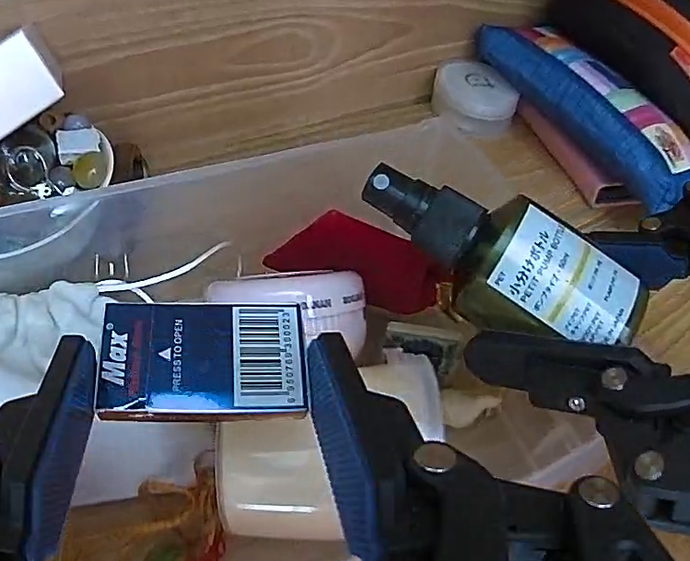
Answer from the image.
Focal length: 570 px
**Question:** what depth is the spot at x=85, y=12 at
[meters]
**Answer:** around 0.244 meters

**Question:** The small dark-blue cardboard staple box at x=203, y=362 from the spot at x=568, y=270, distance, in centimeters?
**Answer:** around 10.1 centimeters

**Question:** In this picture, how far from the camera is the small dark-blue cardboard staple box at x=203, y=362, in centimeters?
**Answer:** around 12.3 centimeters

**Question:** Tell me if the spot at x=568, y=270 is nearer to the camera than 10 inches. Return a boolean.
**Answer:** true

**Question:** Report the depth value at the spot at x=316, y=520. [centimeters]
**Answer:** around 16.1 centimeters

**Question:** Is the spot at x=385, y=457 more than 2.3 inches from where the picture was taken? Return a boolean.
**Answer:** true

